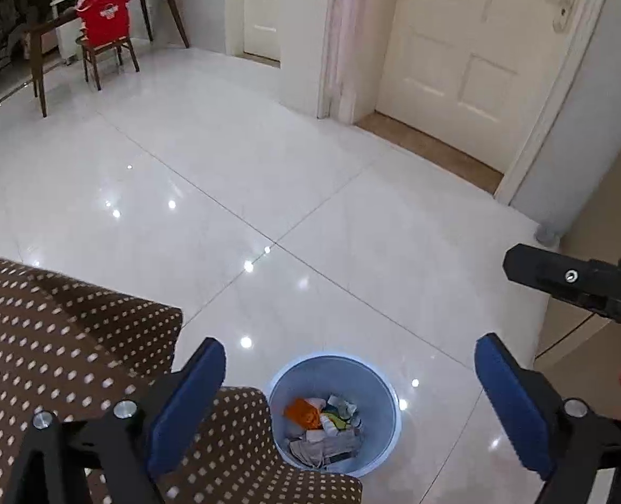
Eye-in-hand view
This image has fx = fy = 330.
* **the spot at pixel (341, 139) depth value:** 1.53 m
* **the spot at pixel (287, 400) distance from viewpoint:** 0.66 m
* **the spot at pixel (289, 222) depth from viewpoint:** 1.17 m
